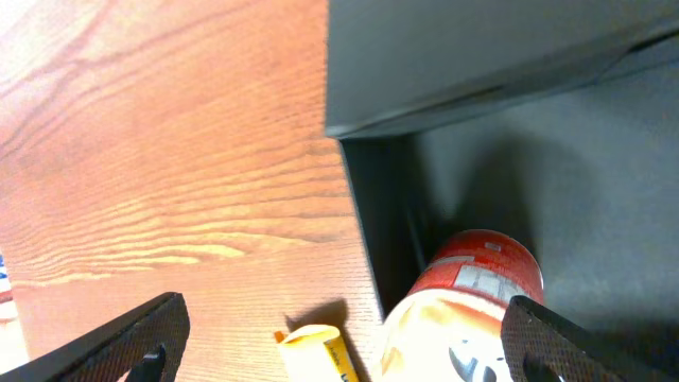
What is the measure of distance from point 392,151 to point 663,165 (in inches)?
5.68

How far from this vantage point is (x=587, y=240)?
0.635 ft

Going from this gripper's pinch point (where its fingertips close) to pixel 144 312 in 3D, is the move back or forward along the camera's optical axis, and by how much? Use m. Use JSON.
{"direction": "back", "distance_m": 0.017}

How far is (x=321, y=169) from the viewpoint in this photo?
0.268 m

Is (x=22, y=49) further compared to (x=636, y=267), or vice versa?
(x=22, y=49)

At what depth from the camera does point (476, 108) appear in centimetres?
17.6

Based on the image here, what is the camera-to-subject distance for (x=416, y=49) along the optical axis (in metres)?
0.157

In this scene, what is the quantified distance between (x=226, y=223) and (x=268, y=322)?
9.8cm

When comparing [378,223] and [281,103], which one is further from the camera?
[281,103]

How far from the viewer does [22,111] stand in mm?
465

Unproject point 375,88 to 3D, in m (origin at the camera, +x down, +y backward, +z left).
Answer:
(-0.048, -0.162, -0.015)

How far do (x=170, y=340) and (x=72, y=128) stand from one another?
0.450 metres

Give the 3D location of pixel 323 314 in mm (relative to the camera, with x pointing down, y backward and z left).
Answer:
(102, -284, 16)

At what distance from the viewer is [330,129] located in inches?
6.63

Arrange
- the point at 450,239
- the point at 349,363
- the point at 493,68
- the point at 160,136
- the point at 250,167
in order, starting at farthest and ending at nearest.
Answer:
the point at 160,136
the point at 250,167
the point at 349,363
the point at 450,239
the point at 493,68

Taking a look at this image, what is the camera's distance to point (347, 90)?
0.557 feet

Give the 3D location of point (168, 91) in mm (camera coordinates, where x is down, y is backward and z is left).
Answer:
(-97, -334, 170)

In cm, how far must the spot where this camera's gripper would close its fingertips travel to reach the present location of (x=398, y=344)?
5.7

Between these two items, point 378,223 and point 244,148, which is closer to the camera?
point 378,223

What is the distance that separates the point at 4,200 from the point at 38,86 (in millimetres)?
210

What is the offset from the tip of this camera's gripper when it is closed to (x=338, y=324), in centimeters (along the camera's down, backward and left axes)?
(7.4, -18.3, 0.2)

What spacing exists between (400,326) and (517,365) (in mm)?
57

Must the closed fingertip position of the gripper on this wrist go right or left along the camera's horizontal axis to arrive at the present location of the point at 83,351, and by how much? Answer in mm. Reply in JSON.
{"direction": "left", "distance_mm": 46}

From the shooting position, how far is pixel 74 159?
0.422m

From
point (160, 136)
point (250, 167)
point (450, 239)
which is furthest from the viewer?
point (160, 136)

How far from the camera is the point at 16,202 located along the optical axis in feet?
1.653

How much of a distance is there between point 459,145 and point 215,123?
8.39 inches
